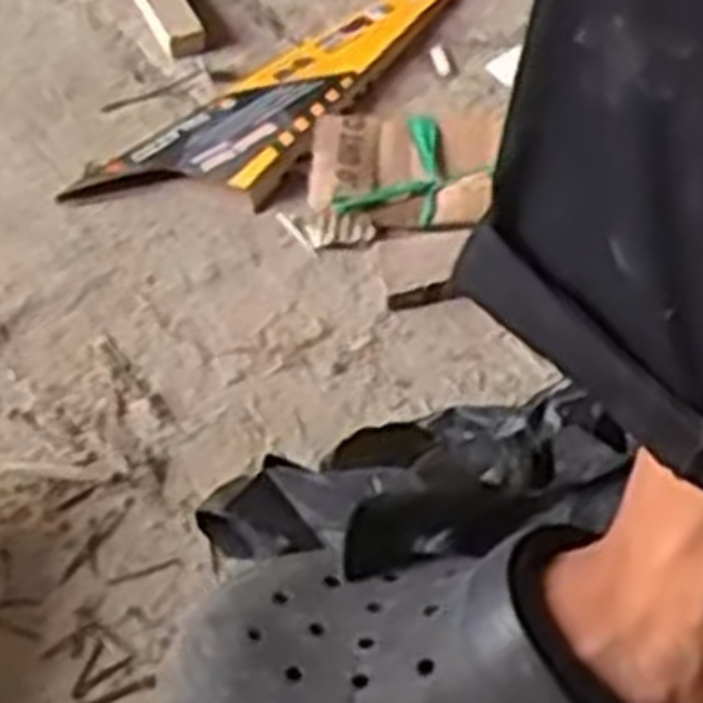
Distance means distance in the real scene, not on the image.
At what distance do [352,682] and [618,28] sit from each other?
0.26m

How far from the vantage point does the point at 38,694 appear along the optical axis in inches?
24.09

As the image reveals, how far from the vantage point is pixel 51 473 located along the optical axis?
0.69 metres

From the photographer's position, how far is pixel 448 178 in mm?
802

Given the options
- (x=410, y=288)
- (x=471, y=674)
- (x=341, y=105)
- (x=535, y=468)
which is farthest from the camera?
(x=341, y=105)

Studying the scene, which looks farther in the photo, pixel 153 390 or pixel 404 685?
pixel 153 390

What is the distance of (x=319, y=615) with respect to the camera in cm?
55.1

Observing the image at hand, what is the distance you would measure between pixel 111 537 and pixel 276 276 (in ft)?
0.65

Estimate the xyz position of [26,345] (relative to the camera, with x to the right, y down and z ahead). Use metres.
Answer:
(-0.181, -0.004, 0.754)

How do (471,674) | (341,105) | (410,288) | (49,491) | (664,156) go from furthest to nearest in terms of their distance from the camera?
1. (341,105)
2. (410,288)
3. (49,491)
4. (471,674)
5. (664,156)

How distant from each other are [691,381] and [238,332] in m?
0.35

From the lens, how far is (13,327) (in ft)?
2.51

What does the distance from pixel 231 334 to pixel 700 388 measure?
354 millimetres

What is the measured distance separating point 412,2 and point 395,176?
0.22 meters

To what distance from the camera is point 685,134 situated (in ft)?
1.40

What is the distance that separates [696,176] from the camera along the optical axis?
43.0 cm

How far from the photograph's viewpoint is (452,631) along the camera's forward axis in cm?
52.1

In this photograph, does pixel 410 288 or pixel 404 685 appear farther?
pixel 410 288

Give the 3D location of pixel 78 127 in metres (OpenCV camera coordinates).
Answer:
(-0.179, -0.147, 0.881)

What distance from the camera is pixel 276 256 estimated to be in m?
0.80

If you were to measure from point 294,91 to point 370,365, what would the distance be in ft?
0.79

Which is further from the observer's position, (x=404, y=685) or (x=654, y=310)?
(x=404, y=685)

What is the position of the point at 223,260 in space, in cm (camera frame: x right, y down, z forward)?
(-7.6, -5.4, 79.9)
